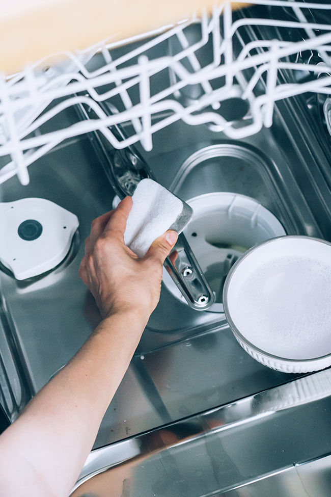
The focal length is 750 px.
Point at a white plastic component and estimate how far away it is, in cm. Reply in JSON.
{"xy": [224, 235], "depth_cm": 97.6}
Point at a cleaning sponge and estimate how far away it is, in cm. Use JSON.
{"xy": [154, 215], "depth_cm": 86.3}
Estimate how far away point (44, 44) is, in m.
0.530
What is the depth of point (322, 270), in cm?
86.2
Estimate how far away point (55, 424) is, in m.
0.705
